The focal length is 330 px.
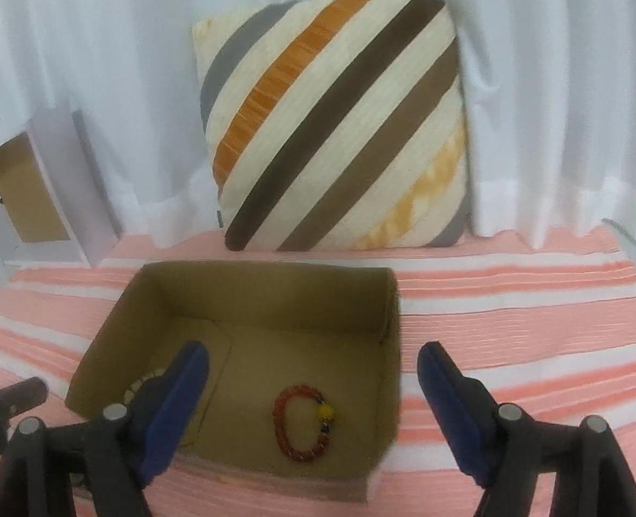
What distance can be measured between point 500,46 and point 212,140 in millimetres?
432

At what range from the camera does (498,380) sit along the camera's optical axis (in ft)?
0.936

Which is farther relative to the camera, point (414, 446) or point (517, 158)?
point (517, 158)

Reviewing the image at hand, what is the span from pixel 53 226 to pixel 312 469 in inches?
30.35

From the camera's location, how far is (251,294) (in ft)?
1.148

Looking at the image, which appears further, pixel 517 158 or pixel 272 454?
pixel 517 158

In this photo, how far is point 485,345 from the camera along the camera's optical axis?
325mm

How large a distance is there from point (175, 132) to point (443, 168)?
408 millimetres

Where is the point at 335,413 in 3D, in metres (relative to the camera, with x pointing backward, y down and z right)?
(-0.284, 0.144, 0.017)

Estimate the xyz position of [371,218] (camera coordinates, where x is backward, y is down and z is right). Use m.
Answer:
(-0.443, -0.054, 0.072)

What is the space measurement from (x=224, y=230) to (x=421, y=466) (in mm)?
439

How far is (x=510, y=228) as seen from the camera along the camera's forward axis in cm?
47.3

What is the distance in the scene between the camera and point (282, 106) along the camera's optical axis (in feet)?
1.291

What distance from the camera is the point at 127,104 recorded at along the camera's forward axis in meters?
0.424

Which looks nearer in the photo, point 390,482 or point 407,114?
point 390,482

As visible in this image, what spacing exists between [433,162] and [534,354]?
0.272m

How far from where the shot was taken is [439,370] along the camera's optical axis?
0.094 m

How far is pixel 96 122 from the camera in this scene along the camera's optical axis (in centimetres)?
47.1

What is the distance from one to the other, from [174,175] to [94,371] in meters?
0.347

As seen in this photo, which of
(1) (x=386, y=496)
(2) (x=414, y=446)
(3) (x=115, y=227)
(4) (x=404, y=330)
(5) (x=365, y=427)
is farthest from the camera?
(3) (x=115, y=227)

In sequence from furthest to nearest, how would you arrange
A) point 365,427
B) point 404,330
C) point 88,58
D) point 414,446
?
point 88,58 > point 404,330 > point 365,427 > point 414,446

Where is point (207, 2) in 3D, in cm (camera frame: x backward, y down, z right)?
(-37.1, -39.1, -16.7)

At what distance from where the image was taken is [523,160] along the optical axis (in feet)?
1.316
